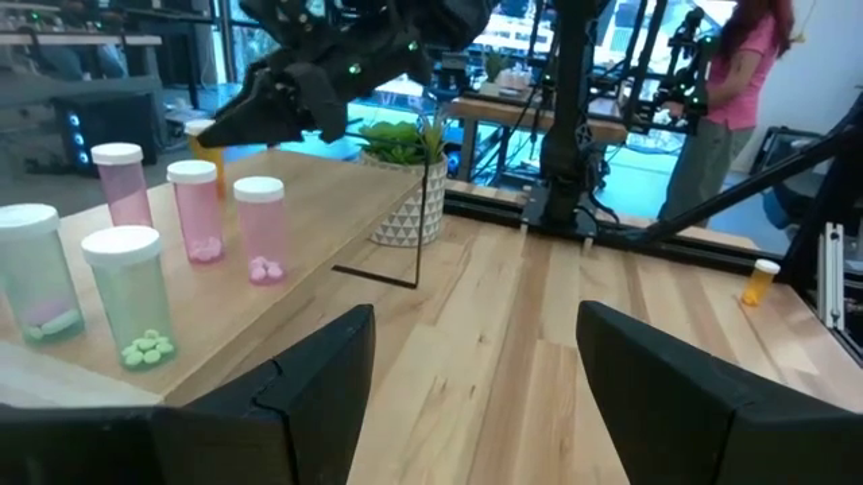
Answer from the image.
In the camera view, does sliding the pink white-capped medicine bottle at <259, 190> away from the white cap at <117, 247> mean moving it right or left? Right
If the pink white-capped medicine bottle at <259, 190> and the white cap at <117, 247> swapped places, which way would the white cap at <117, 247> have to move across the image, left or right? Right
